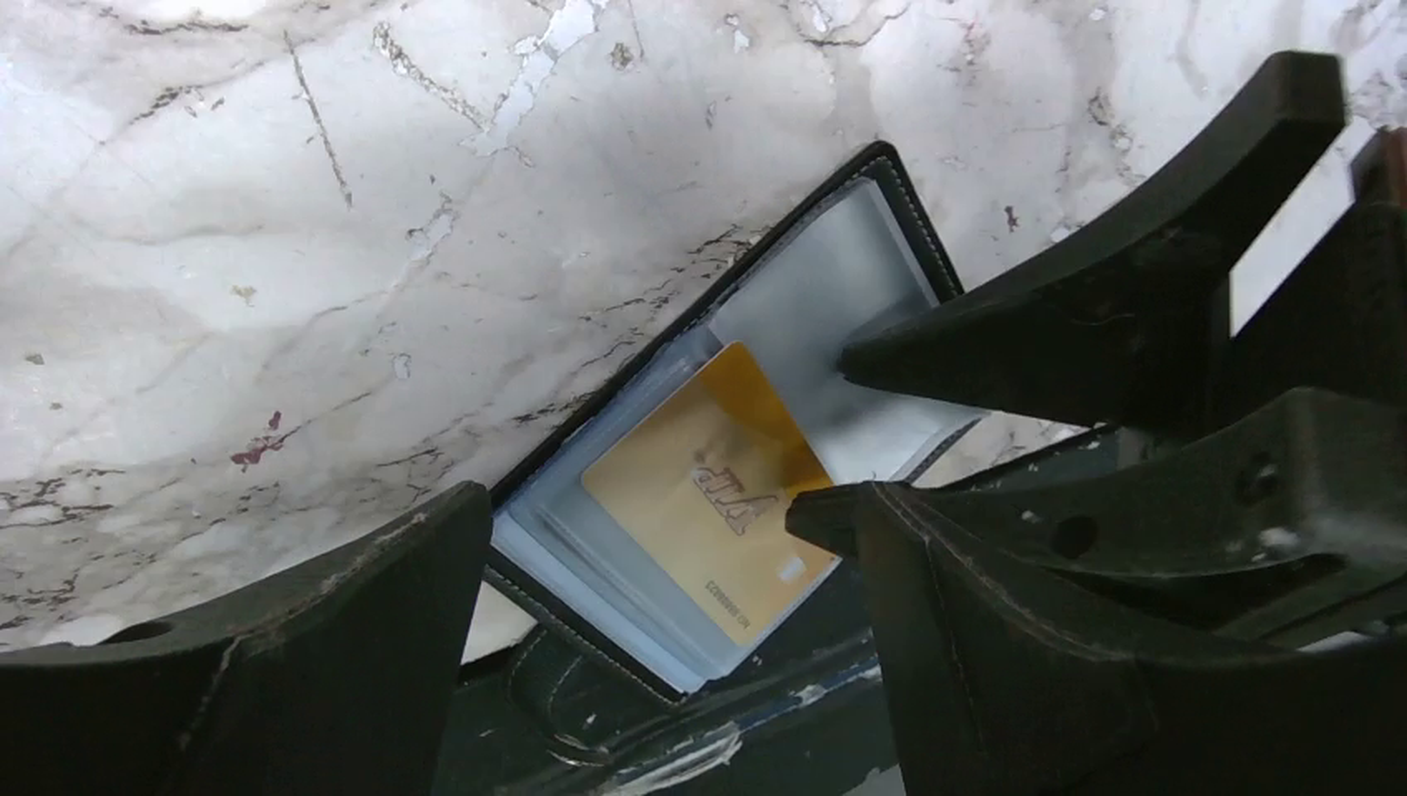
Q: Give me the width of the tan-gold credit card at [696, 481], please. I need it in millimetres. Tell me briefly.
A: The breadth of the tan-gold credit card at [696, 481] is about 54 millimetres.
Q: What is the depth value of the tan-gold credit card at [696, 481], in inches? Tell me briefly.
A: The depth of the tan-gold credit card at [696, 481] is 7.6 inches.
